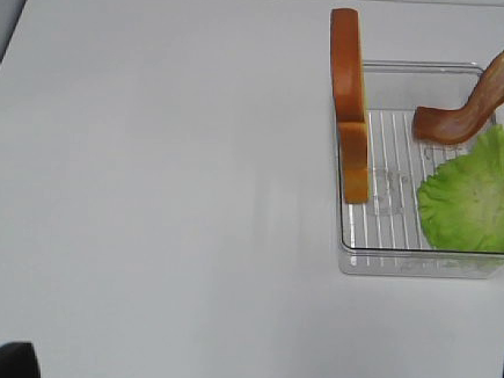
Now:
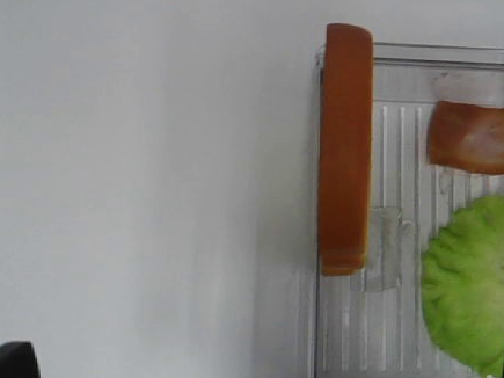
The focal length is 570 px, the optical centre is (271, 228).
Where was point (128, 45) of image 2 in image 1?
[216, 84]
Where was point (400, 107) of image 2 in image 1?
[391, 113]
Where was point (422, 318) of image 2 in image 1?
[421, 232]
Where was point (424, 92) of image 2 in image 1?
[407, 101]
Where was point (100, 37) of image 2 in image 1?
[199, 80]
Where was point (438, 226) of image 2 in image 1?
[426, 176]
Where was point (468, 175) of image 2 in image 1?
[443, 148]
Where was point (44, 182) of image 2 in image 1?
[161, 151]
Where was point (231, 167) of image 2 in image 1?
[281, 144]
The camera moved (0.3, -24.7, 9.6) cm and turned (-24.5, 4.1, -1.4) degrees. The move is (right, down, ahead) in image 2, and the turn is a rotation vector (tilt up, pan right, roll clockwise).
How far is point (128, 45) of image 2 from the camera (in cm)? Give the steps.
In image 1: (216, 84)
Lens distortion: small
Corrected for the turn = (216, 84) rotated by (24.5, -4.1, 1.4) degrees = (163, -235)
Parallax in y = -235 − 45 = -280 px
Pixels from centre = -235 − 228 = -463 px
Depth = (focal length × move down − pixels from centre × move ahead) / parallax = (570 × (-24.7) − (-463) × 9.6) / (-280) = (-14079 − (-4444.8)) / (-280) = -9634.2 / (-280) = 34.4 cm
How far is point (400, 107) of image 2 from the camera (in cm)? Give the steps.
In image 1: (391, 113)
Lens distortion: small
Corrected for the turn = (391, 113) rotated by (24.5, -4.1, 1.4) degrees = (375, -177)
Parallax in y = -177 − 107 = -284 px
Pixels from centre = -177 − 228 = -405 px
Depth = (focal length × move down − pixels from centre × move ahead) / parallax = (570 × (-24.7) − (-405) × 9.6) / (-284) = (-14079 − (-3888)) / (-284) = -10191 / (-284) = 35.9 cm
